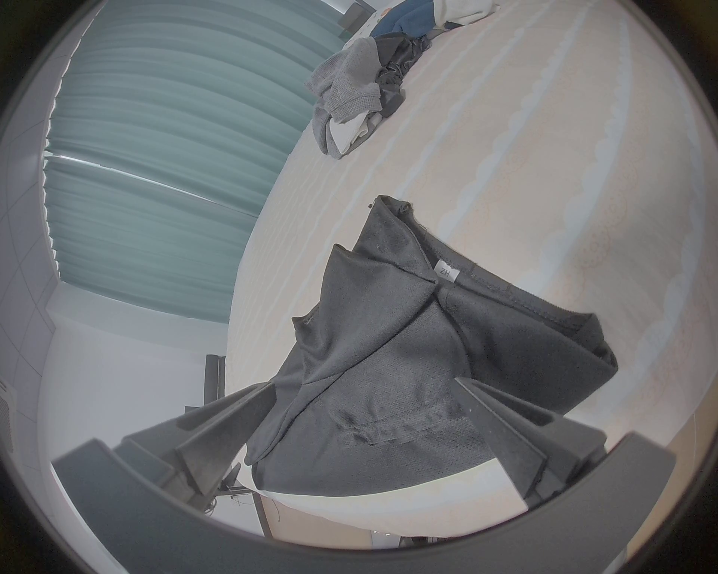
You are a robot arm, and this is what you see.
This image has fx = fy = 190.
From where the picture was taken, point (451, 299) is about 113 mm away.
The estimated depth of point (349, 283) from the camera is 176 mm.
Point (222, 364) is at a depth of 1955 mm.
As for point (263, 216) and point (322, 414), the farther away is point (263, 216).
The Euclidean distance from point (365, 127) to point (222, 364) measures 2646 mm.
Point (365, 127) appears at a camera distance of 255 mm.
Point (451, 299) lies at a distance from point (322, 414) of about 170 mm.
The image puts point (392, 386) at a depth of 131 mm.
